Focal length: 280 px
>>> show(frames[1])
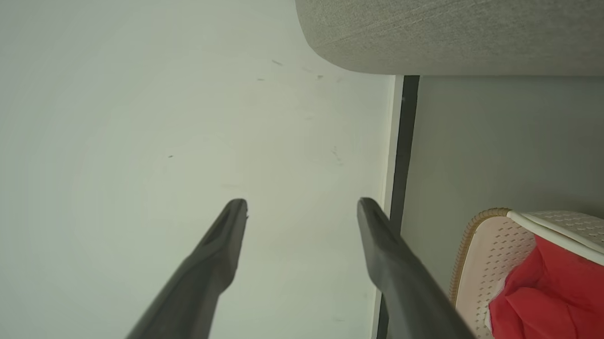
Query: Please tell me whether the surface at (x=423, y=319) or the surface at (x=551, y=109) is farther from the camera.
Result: surface at (x=551, y=109)
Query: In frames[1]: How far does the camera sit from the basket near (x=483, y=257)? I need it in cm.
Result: 40.9
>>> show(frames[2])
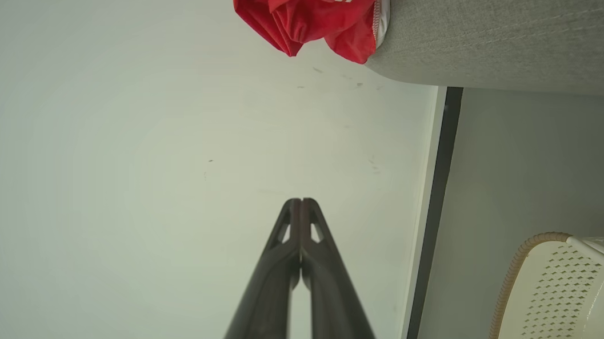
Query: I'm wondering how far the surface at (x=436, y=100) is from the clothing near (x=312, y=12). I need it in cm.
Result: 47.3
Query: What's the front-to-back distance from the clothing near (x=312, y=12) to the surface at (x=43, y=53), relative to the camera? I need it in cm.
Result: 26.0
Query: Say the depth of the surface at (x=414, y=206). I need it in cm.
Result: 74.0
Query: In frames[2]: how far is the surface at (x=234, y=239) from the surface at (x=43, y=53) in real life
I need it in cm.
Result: 54.2
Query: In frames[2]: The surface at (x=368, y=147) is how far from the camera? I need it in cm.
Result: 67.3
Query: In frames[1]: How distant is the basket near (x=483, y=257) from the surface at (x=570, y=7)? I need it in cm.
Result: 39.4
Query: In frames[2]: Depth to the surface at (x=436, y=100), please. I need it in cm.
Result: 64.2
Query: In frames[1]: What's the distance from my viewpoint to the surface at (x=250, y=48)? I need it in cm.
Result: 59.3
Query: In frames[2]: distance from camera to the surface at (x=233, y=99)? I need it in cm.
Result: 60.6
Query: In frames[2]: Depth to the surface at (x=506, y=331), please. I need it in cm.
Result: 39.3
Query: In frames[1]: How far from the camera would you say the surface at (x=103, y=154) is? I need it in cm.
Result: 59.8
